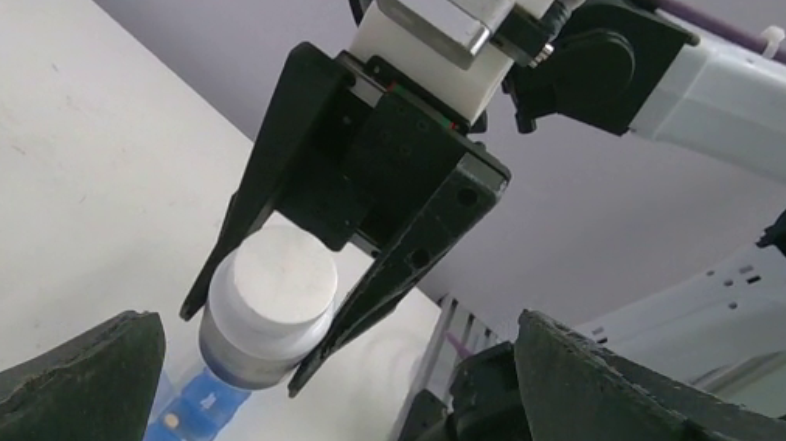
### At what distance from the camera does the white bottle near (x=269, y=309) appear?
Approx. 21 centimeters

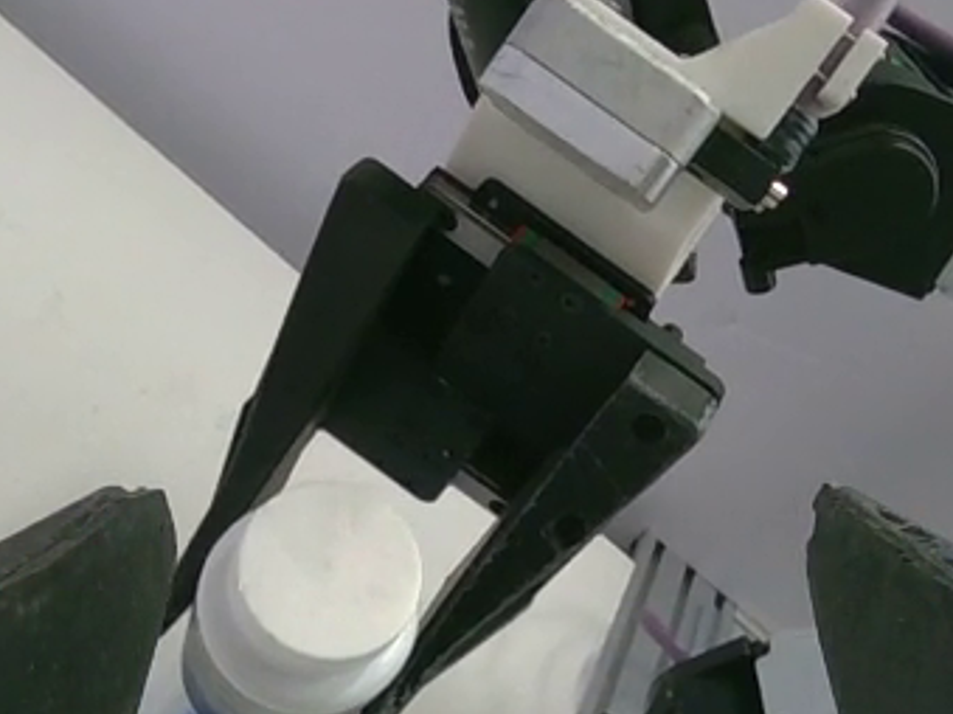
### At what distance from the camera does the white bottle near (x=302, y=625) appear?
Approx. 22 centimeters

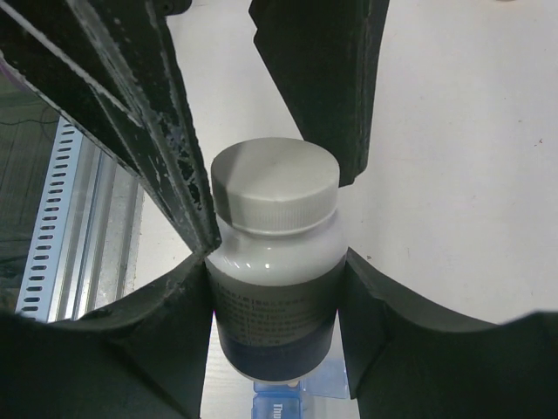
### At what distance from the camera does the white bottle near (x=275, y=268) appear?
Approx. 10 centimeters

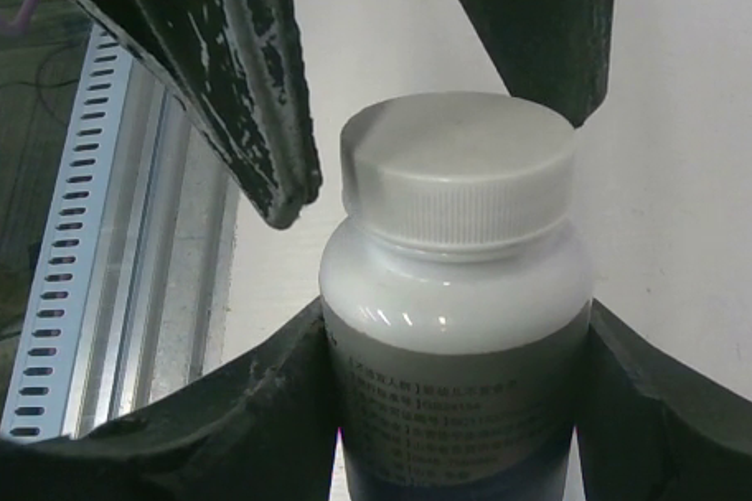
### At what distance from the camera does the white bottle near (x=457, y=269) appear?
Approx. 10 centimeters

